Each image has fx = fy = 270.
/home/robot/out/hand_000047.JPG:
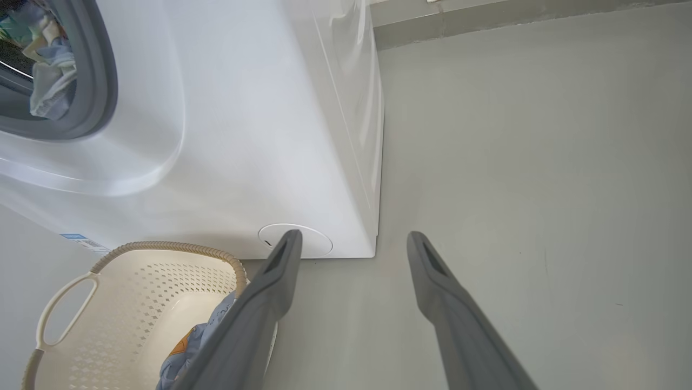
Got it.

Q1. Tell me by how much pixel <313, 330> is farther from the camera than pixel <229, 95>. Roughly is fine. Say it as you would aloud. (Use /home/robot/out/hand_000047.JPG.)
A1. seven inches

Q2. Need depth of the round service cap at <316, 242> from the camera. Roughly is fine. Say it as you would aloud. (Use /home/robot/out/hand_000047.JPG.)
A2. fifteen inches

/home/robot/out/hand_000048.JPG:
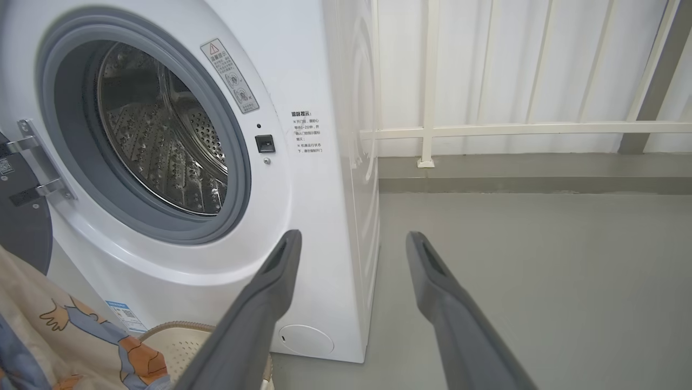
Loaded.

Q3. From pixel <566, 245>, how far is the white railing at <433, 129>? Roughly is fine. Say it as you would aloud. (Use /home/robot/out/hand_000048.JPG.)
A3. twenty-two inches

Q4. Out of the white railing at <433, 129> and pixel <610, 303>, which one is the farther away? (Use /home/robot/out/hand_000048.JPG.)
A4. the white railing at <433, 129>

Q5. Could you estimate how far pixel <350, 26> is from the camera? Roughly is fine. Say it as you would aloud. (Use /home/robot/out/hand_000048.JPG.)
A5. thirteen inches

